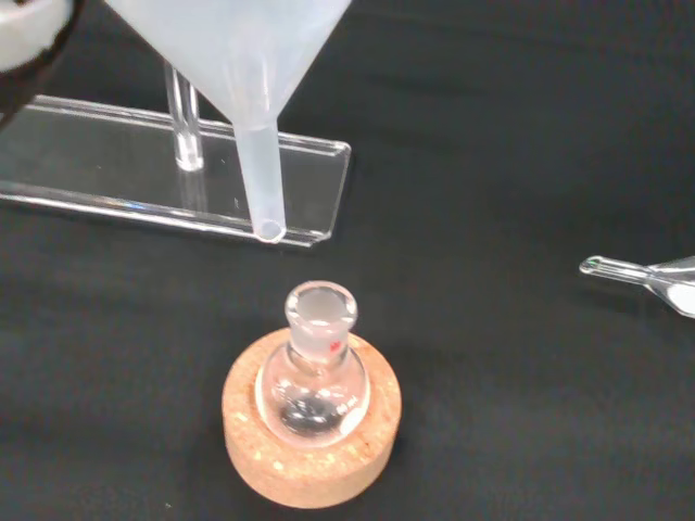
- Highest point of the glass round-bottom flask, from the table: 4 inches.
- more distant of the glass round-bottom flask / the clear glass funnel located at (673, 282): The clear glass funnel.
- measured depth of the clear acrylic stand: 17 inches.
